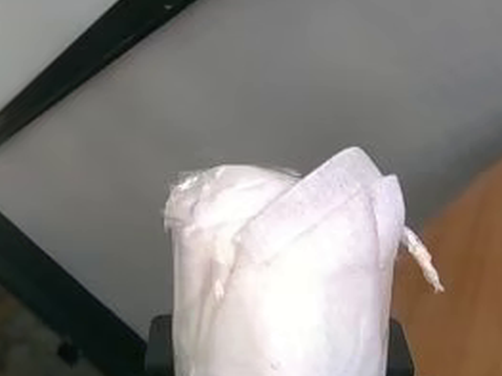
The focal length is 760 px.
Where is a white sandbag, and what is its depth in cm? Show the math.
Position in the image: (283, 256)
Edge pixels: (174, 326), (387, 314)
Size in the image = sqrt((387 - 174)^2 + (326 - 314)^2) = 213 px
Real size: about 3.9 cm
Distance = focal length * real size / size in the image = 760 * 3.9 / 213 = 13.9 cm
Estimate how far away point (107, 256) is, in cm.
192.4
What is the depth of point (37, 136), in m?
1.542
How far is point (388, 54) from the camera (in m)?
0.740
